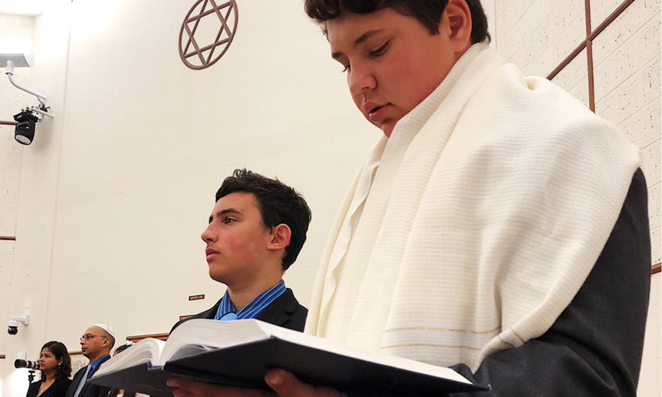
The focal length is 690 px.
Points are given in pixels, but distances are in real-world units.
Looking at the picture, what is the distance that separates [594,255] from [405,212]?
0.29 metres

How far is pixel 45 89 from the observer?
32.8 ft

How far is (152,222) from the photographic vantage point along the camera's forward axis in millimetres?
7922

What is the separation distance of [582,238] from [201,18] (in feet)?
25.6

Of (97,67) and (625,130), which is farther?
(97,67)

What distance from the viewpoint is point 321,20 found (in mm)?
1233

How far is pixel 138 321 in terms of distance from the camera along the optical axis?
765cm

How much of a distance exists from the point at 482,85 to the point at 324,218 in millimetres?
5181

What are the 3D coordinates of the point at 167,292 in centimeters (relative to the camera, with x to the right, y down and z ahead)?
(-177, 102, 746)

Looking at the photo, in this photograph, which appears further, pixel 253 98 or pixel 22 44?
pixel 22 44

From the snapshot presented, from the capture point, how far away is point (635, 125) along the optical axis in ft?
11.0

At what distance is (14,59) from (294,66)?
15.8 feet

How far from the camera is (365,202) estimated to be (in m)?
1.26

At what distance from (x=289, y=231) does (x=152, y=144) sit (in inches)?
221

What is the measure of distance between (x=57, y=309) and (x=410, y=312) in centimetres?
860

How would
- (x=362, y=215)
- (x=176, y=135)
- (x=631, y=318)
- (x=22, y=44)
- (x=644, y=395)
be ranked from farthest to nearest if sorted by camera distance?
(x=22, y=44) > (x=176, y=135) > (x=644, y=395) > (x=362, y=215) > (x=631, y=318)

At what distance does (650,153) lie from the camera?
127 inches

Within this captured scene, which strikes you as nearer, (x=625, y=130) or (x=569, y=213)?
(x=569, y=213)

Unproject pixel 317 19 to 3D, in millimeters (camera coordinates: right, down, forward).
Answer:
(-24, -323, 1241)

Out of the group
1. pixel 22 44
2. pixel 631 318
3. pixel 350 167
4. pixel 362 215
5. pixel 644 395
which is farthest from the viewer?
pixel 22 44

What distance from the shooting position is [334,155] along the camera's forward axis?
6.52 meters

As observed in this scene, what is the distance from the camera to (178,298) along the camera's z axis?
7340 millimetres

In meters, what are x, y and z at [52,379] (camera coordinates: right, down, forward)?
(-2.83, 1.84, 6.98)
